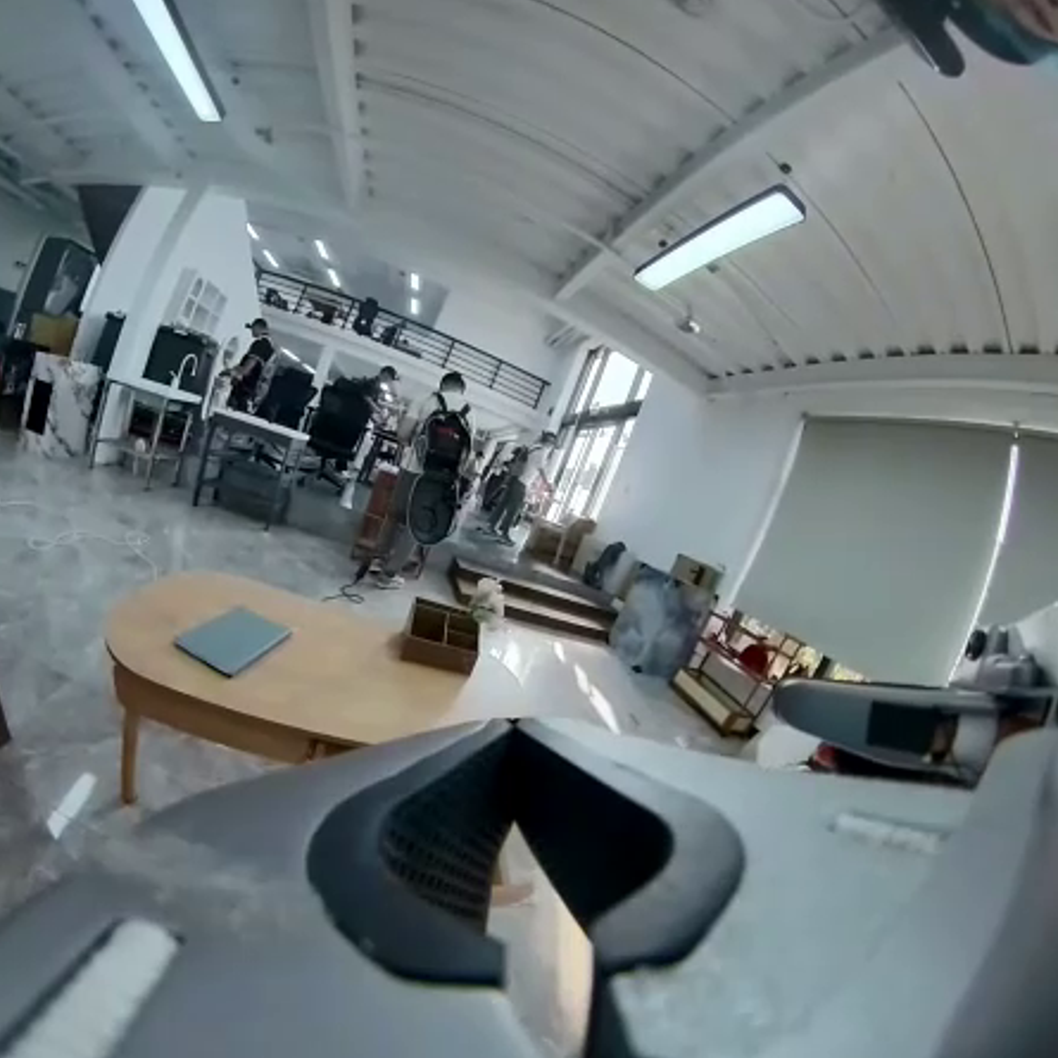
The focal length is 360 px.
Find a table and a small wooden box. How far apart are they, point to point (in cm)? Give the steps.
Table: pixel (288, 685), depth ≈ 58.3 cm
Small wooden box: pixel (441, 631), depth ≈ 93.5 cm
Difference across the image ≈ 23.6 cm
Depth difference = 93.5 − 58.3 = 35.2 cm
Total distance = √(difference across the image² + depth difference²) = √(23.6² + 35.2²) = 42.4 cm
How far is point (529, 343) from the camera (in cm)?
516.4
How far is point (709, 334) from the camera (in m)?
2.551
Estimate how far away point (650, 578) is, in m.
2.703
